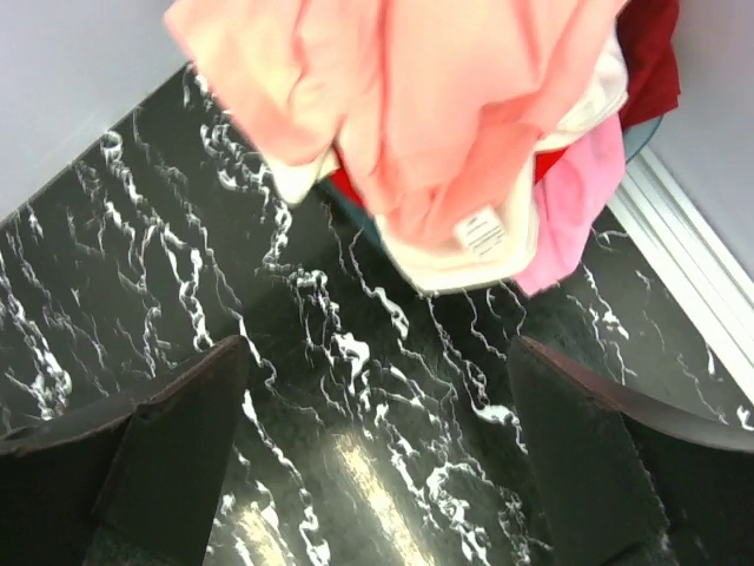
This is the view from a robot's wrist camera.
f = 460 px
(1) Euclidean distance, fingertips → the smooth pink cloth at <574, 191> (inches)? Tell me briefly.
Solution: Looks like 8.5 inches.
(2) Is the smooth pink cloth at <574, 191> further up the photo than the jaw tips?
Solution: Yes.
